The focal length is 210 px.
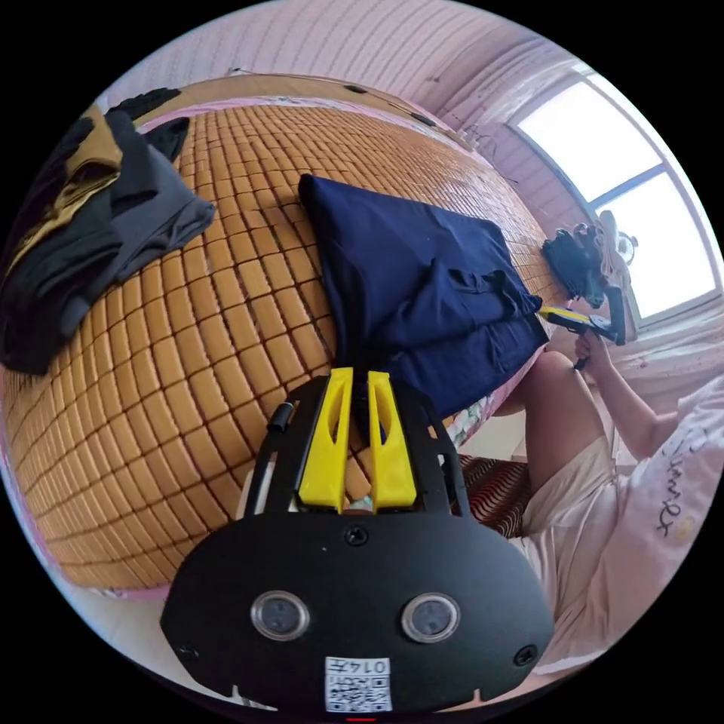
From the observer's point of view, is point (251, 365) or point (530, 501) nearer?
point (251, 365)

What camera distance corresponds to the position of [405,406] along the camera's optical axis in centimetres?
9.5

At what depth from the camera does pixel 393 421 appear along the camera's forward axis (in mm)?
89

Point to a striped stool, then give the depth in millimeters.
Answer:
(489, 489), 419 millimeters

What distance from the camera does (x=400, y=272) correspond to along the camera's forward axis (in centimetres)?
23.8

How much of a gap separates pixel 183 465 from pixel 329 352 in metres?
0.170

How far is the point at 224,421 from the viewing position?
15.2cm

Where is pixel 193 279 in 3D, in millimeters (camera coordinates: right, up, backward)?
(-165, 87, -155)

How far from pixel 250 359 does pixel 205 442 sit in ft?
0.268

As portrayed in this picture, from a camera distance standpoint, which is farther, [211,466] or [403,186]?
[403,186]

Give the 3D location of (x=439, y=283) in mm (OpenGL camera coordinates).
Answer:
(93, 106, -242)

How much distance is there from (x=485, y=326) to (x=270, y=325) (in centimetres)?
30.2

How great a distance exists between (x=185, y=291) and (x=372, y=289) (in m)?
0.190

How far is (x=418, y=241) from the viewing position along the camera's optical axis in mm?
269

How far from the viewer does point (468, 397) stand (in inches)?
10.09

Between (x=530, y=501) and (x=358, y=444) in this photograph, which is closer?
(x=358, y=444)

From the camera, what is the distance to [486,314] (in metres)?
0.294

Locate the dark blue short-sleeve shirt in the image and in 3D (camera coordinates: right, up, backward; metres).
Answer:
[407,264], at (0.055, 0.132, -0.246)

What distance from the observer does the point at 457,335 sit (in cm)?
25.7
